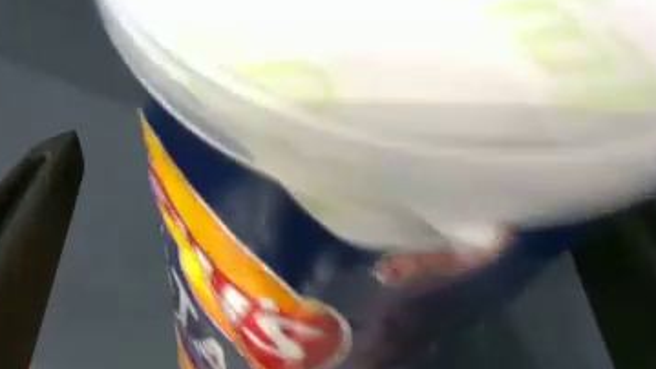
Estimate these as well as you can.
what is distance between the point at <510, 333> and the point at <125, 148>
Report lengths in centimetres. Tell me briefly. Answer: About 19.6 cm.
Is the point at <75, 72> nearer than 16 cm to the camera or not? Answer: Nope.
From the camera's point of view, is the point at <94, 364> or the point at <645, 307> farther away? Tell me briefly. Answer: It's the point at <94, 364>.
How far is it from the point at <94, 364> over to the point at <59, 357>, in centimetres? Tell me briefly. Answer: Approximately 1.4 cm.
